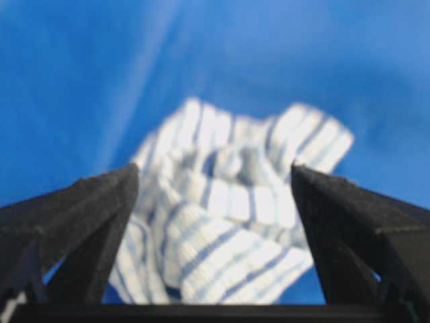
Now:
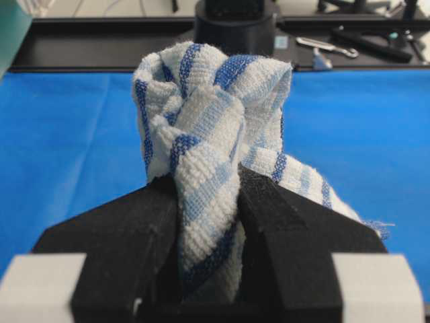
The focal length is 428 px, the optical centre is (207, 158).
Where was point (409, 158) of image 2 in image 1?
out of view
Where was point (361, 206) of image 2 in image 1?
out of view
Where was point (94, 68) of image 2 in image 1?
out of view
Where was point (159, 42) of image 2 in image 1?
out of view
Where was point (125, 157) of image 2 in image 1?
out of view
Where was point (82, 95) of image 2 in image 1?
out of view
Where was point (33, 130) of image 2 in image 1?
out of view
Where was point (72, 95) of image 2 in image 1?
out of view
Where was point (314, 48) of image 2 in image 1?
out of view
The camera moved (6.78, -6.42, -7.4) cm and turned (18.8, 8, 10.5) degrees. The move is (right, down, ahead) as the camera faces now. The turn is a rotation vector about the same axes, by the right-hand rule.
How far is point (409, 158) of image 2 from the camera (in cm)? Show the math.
In image 1: out of view, so can't triangulate
Depth ≈ 52.7 cm
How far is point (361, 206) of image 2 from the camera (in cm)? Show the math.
In image 1: out of view, so can't triangulate
Depth ≈ 47.1 cm
